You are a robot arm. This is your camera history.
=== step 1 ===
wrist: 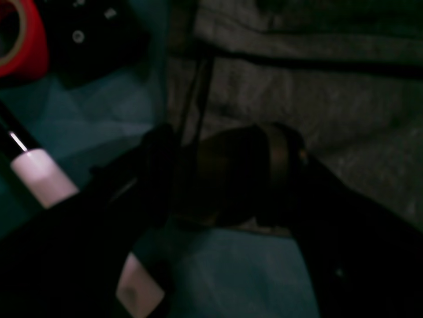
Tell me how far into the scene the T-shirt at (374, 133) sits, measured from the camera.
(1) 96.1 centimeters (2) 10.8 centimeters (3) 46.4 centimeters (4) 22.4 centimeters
(2) 10.8 centimeters
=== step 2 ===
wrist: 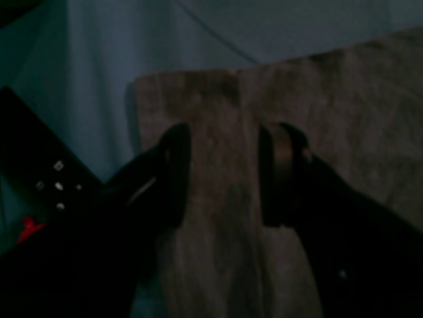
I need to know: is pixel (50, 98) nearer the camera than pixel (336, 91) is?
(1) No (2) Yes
(1) No
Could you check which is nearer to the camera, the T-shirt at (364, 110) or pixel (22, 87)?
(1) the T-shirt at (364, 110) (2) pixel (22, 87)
(1) the T-shirt at (364, 110)
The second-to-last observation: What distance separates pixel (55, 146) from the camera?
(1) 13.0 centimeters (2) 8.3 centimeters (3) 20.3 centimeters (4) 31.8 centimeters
(1) 13.0 centimeters
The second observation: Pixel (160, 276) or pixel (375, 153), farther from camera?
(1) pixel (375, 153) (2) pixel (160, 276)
(2) pixel (160, 276)
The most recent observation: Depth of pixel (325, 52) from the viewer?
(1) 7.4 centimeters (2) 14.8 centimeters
(2) 14.8 centimeters
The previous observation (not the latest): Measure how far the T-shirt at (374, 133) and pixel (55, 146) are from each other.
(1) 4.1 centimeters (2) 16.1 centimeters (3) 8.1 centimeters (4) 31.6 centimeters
(2) 16.1 centimeters
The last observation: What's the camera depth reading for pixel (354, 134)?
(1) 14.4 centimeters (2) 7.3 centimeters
(1) 14.4 centimeters
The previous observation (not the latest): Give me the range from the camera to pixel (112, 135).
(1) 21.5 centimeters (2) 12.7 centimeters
(2) 12.7 centimeters
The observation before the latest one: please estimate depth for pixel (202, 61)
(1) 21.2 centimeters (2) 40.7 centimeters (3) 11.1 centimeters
(3) 11.1 centimeters
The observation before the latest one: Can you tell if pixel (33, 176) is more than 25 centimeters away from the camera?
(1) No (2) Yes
(1) No
